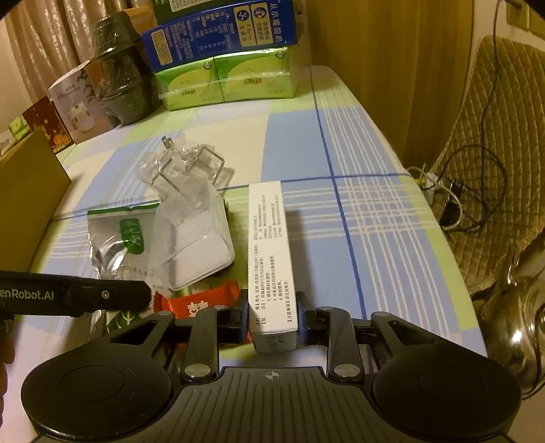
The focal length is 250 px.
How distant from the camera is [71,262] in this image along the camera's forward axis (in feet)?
0.77

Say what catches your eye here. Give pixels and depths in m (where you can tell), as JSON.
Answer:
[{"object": "cardboard box", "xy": [24, 204]}, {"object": "quilted chair", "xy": [504, 136]}, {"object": "dark jar", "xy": [119, 85], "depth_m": 0.379}, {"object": "long white printed box", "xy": [271, 245], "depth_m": 0.143}, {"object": "blue box", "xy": [221, 34], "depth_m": 0.323}, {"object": "red packet", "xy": [201, 300]}]

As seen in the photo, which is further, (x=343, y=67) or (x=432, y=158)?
(x=432, y=158)

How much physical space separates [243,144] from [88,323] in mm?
279

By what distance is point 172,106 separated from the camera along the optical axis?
0.44m

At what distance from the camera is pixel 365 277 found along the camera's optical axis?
18.1 cm

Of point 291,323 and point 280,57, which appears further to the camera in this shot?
point 280,57

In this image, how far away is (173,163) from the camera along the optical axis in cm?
23.1

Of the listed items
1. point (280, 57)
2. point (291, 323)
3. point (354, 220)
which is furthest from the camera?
point (280, 57)

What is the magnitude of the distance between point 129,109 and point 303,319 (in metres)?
0.54

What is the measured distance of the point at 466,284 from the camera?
1.551 ft

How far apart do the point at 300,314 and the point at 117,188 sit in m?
0.32

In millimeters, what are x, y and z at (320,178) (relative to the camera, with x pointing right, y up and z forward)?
(51, 60, 258)

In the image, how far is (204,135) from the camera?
356 mm

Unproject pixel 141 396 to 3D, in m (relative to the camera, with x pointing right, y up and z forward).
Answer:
(-0.029, -0.036, 0.043)

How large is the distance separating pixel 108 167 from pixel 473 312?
1.689 ft

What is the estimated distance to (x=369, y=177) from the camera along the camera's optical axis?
250 millimetres

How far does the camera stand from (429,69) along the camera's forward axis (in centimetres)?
50.7
